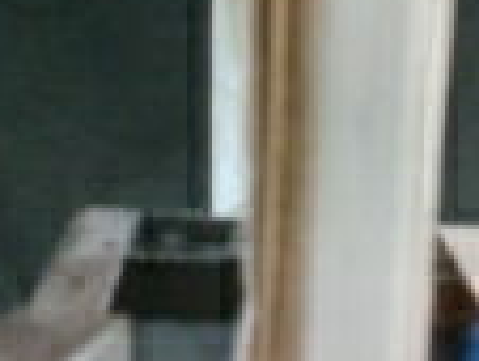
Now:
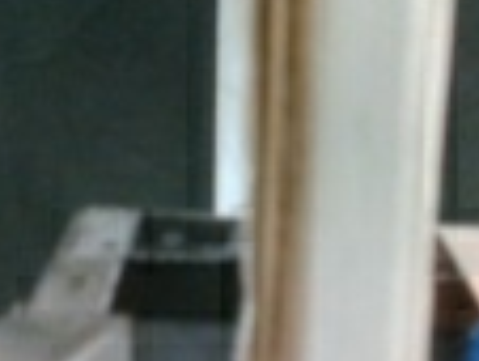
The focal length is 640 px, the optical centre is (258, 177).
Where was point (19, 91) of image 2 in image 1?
out of view
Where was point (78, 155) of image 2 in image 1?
[9, 118]
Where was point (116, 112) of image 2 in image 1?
[47, 74]
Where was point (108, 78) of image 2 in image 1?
[39, 39]
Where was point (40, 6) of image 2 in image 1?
out of view
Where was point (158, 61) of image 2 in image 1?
[90, 22]
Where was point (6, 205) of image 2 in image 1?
out of view
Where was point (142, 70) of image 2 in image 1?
[73, 31]
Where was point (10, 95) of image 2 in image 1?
out of view
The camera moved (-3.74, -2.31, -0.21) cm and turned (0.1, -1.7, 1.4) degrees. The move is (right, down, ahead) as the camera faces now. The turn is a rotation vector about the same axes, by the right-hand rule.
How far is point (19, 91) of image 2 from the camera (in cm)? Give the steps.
In image 1: out of view, so can't triangulate
Depth: about 52.1 cm
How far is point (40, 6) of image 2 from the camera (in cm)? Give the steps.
In image 1: out of view, so can't triangulate
Depth: about 49.6 cm
